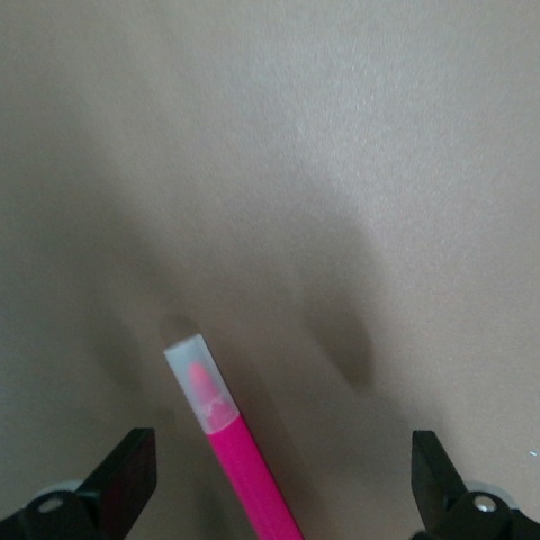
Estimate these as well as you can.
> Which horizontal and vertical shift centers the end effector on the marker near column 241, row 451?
left 0.7 inches, then down 0.3 inches
